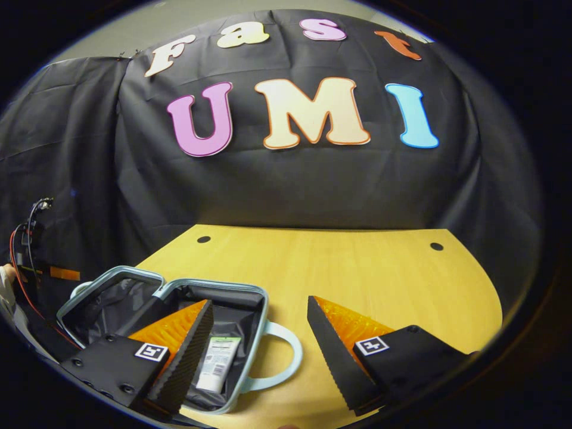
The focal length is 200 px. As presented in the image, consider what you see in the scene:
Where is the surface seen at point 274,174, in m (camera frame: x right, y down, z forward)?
(-0.035, -0.157, 0.640)

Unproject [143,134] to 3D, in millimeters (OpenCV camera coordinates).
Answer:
(-594, -408, 583)

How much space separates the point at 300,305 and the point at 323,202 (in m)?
0.412

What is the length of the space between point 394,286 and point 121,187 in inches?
44.04

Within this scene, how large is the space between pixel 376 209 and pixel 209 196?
0.635 metres

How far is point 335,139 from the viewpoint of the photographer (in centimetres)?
57.6

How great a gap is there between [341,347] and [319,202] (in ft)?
2.006

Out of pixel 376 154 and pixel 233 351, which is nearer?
pixel 233 351

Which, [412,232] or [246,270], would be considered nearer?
[246,270]

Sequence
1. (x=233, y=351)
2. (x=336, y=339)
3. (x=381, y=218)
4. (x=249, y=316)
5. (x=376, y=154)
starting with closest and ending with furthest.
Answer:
1. (x=336, y=339)
2. (x=233, y=351)
3. (x=249, y=316)
4. (x=376, y=154)
5. (x=381, y=218)

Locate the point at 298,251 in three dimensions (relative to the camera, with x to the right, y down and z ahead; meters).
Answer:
(0.039, 0.128, 0.568)

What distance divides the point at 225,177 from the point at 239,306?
1.643 ft

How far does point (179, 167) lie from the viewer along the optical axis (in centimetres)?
64.2

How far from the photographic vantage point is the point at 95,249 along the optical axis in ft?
1.624

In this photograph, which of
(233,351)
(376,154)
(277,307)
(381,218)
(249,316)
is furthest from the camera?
(381,218)

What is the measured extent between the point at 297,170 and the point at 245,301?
482 mm

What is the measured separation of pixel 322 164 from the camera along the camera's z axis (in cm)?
61.3

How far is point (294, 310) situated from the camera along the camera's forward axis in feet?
1.163

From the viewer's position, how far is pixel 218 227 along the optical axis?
77.5 centimetres

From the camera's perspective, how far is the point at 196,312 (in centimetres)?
11.4

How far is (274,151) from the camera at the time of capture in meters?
0.610

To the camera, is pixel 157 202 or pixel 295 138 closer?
pixel 295 138

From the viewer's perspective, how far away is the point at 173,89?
51.4 centimetres
